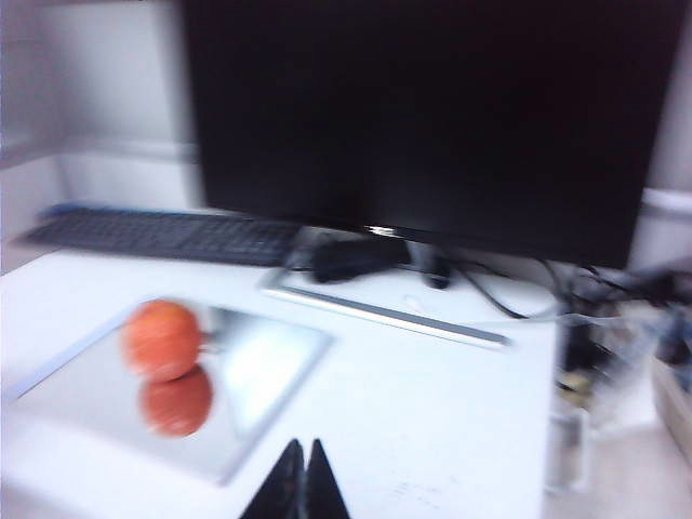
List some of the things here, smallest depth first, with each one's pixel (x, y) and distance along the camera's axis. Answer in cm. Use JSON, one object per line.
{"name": "orange ball", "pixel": [162, 337], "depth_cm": 44.7}
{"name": "orange ball", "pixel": [180, 407], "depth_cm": 45.1}
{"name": "black computer monitor", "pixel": [527, 127], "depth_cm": 45.2}
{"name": "black cable", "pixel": [557, 284], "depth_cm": 61.8}
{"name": "black cable", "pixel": [615, 292], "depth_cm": 62.8}
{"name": "black keyboard", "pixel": [244, 240], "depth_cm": 71.6}

